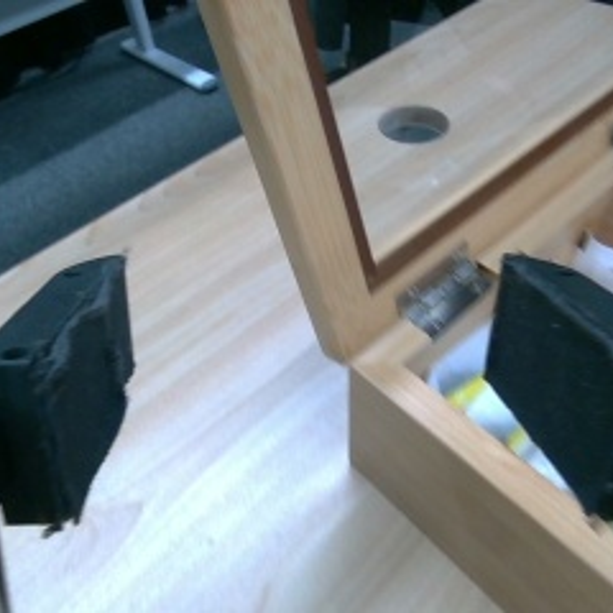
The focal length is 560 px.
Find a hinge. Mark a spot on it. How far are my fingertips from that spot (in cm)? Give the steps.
Where the fingertips would meet: pixel (322, 316), depth ≈ 11.2 cm
Hinge: pixel (455, 284), depth ≈ 20.1 cm
Ahead = object depth - fingertip depth = 20.1 - 11.2 = 8.9 cm
Right of the fingertips ≈ 5.6 cm
Down from the fingertips ≈ -1.0 cm
Straight-line distance = √(ahead² + right² + down²) = √(8.9² + 5.6² + (-1.0)²) = 10.6 cm
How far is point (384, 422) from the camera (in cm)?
18.6
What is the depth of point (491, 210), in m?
0.207
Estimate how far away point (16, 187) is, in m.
1.539
